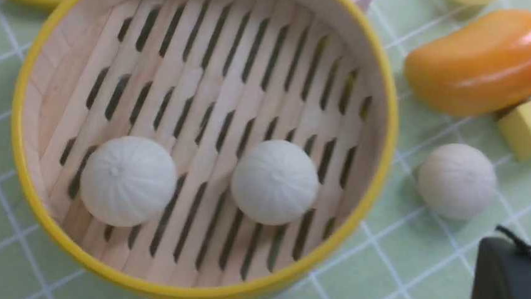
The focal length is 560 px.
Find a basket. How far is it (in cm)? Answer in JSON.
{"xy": [207, 53], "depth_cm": 38.4}
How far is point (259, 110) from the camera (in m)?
0.371
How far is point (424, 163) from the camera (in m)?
0.385
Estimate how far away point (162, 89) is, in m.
0.367
